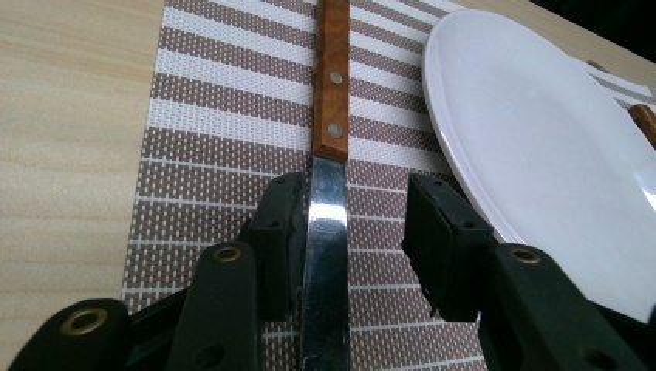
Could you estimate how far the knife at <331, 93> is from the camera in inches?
5.3 inches.

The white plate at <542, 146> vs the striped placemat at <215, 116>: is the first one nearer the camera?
No.

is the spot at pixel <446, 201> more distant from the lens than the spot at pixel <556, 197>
No.

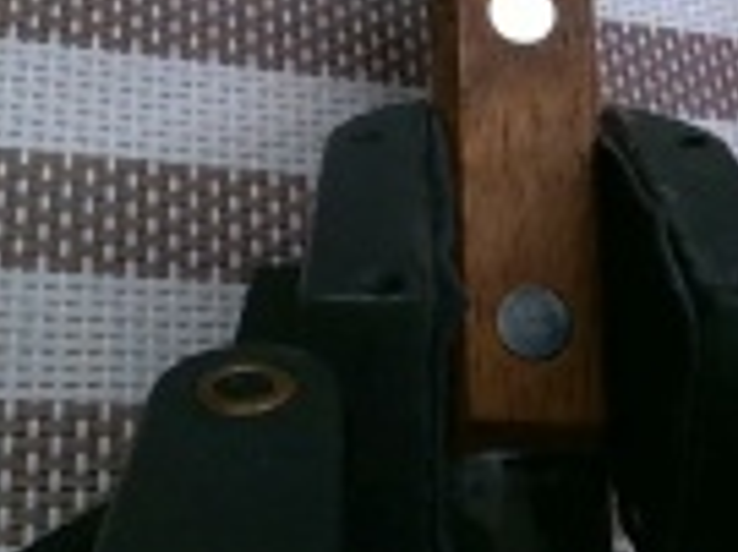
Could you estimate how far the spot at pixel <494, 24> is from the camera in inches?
3.7 inches.

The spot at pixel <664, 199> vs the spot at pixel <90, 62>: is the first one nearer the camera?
Yes.

